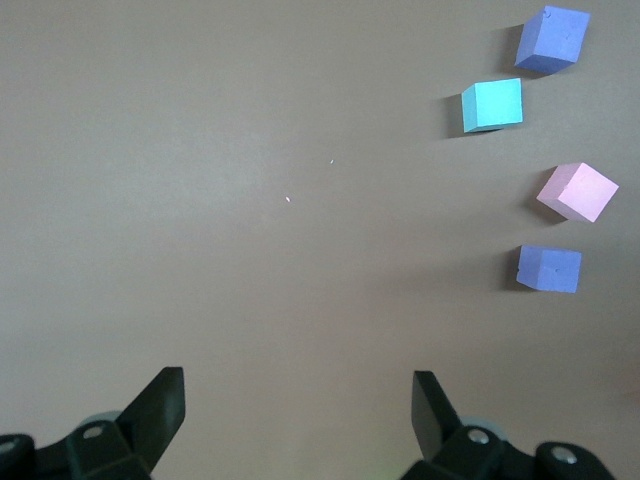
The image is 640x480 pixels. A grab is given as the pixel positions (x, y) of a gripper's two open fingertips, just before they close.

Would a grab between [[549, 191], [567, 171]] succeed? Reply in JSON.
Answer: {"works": false, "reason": "too_narrow"}

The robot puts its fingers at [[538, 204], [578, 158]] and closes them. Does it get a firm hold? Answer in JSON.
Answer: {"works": true}

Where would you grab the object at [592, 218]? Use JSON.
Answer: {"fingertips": [[565, 162], [568, 223]]}

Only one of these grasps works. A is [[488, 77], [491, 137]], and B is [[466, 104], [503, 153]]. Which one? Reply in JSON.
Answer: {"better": "A", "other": "finger_hits_object"}

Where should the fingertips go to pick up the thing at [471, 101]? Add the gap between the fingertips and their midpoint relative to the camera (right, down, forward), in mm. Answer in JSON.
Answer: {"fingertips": [[467, 84], [510, 129]], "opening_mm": 90, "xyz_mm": [238, -197, 553]}

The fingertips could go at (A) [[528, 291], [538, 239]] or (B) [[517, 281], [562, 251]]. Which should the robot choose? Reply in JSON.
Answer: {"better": "A", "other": "finger_hits_object"}

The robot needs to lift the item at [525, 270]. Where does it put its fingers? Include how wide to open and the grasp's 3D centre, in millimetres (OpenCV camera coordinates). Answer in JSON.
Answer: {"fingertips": [[538, 294], [553, 239]], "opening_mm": 87, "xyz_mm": [338, 34, 583]}

